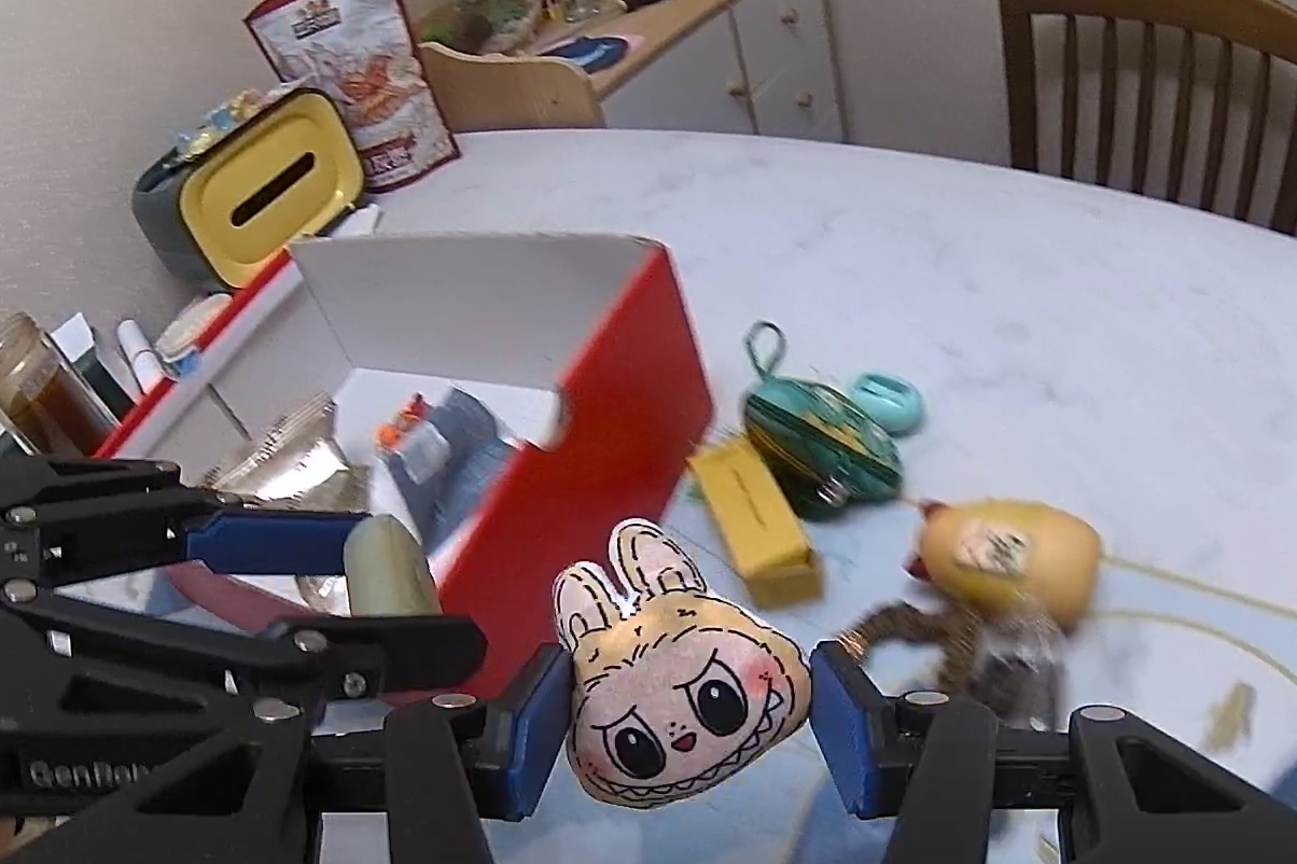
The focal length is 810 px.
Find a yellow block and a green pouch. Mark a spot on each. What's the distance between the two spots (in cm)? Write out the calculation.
Yellow block: pixel (765, 541), depth ≈ 32.8 cm
Green pouch: pixel (832, 458), depth ≈ 34.2 cm
Gap in the image plane ≈ 4.5 cm
Depth gap = 34.2 - 32.8 = 1.4 cm
Distance = sqrt(gap in the image plane^2 + depth gap^2) = sqrt(4.5^2 + 1.4^2) = 4.7 cm
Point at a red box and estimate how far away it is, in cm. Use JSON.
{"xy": [364, 336], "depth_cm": 50.1}
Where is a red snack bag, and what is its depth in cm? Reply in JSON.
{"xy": [334, 30], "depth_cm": 61.2}
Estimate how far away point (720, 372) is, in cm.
44.7
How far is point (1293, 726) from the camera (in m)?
0.24
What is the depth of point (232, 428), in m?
0.44
